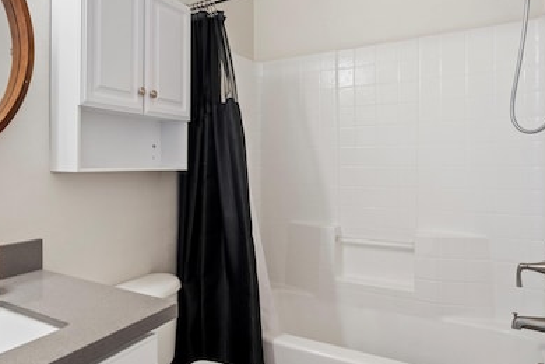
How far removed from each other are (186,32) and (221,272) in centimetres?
107

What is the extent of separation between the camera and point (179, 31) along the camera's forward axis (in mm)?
1617

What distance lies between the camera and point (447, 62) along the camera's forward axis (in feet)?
7.12

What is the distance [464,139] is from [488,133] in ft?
0.33

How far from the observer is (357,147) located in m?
2.36

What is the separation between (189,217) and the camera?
72.3 inches

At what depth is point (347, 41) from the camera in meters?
2.42

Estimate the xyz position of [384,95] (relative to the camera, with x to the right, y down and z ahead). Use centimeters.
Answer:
(59, -48, 229)

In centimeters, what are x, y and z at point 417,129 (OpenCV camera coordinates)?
(73, -28, 224)

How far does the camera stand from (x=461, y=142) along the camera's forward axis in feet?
7.11

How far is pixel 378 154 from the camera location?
91.5 inches

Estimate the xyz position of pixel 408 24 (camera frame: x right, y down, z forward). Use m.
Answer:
(0.72, -0.87, 2.29)

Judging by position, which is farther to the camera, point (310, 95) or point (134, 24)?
point (310, 95)

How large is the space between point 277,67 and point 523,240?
156 centimetres

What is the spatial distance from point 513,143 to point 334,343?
4.45 feet

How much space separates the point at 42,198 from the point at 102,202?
0.91ft

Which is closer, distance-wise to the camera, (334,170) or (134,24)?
(134,24)

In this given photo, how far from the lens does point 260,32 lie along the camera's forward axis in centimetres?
265

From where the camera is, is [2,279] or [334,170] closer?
[2,279]

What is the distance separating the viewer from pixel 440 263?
220cm

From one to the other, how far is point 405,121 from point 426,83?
0.21 metres

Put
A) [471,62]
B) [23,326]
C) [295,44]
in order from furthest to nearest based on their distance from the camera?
[295,44], [471,62], [23,326]

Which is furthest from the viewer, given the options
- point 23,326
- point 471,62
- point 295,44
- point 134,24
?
point 295,44
